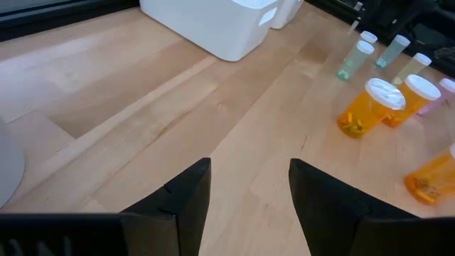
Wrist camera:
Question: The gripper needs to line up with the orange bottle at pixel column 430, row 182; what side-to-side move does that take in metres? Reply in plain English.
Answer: Should be 0.204 m right.

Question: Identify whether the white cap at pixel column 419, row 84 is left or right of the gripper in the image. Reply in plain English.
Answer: I'd say right.

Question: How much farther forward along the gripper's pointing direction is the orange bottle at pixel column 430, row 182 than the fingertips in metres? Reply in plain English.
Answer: I'd say 0.114 m.

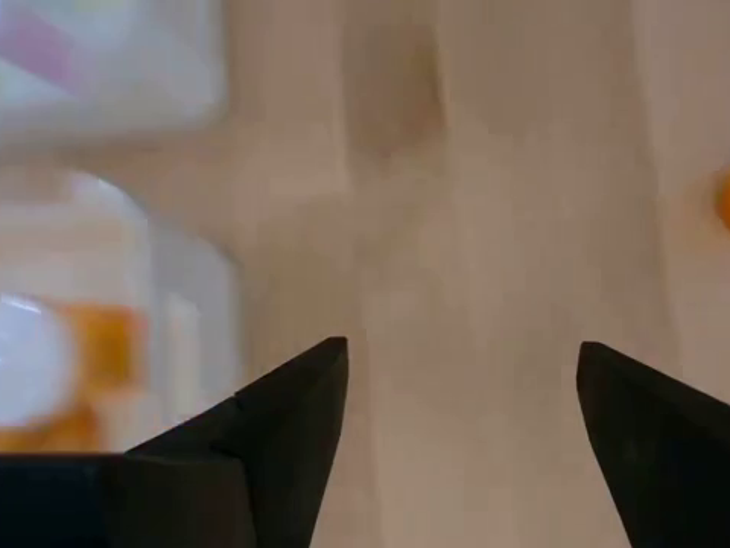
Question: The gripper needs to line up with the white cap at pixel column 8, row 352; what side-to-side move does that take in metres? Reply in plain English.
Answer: Should be 0.150 m left.

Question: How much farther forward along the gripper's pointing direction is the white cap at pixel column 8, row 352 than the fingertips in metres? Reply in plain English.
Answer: I'd say 0.050 m.

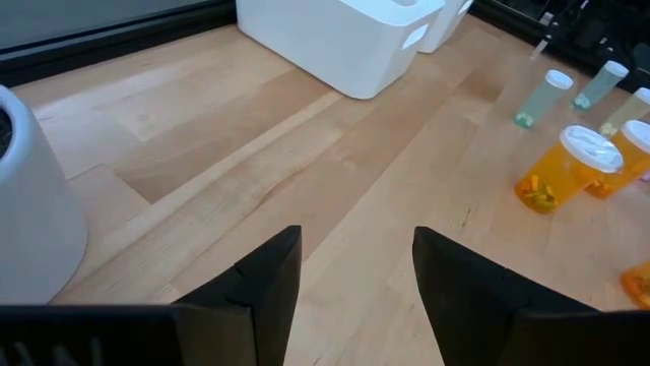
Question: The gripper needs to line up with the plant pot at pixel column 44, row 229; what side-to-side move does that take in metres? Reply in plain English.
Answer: Should be 0.126 m left.

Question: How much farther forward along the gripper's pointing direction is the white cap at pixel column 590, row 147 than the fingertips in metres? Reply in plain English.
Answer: I'd say 0.143 m.

